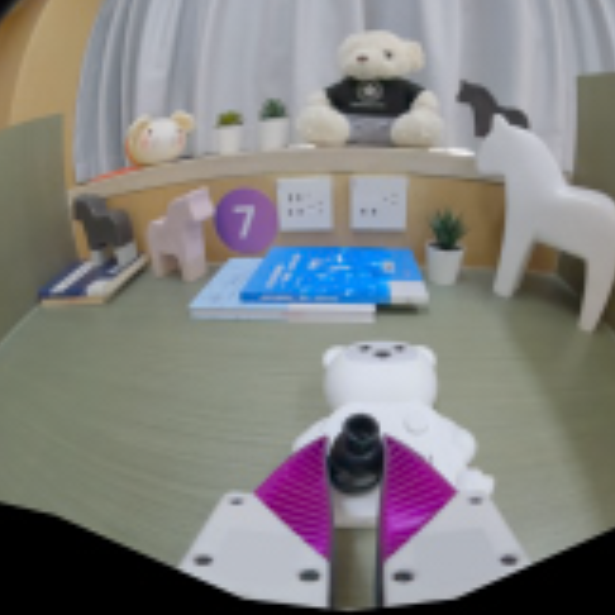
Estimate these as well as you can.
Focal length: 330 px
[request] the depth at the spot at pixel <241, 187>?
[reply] I'd say 52.1 cm.
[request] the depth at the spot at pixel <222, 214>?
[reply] I'd say 54.7 cm.
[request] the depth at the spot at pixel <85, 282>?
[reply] I'd say 50.8 cm.
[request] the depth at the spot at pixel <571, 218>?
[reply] I'd say 30.5 cm.
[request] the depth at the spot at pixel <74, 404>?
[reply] I'd say 28.5 cm.
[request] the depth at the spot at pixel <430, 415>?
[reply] I'd say 20.4 cm.
